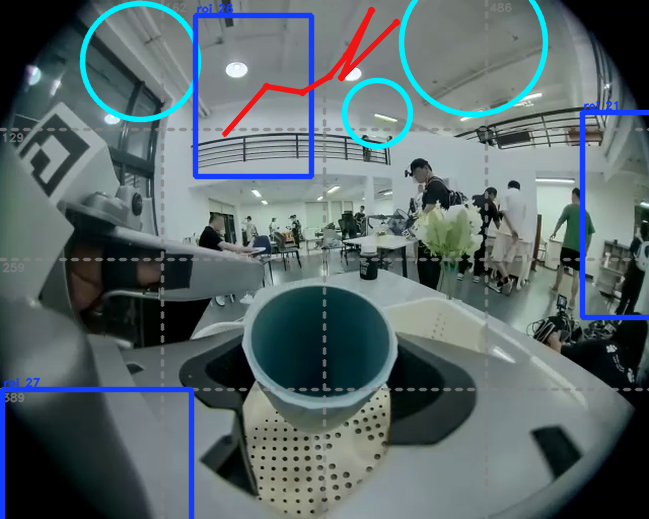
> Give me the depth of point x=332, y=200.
6.28 m.
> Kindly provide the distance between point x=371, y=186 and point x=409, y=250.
2.33 m.
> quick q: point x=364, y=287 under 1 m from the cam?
Yes.
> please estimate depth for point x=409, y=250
3.60 m.
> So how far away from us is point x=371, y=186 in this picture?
4.43 m.
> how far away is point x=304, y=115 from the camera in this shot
3.70 m.
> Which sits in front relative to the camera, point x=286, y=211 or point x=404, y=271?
Point x=404, y=271.
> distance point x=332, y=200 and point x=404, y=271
5.27 m.
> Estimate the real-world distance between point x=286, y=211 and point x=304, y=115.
3.80 m.
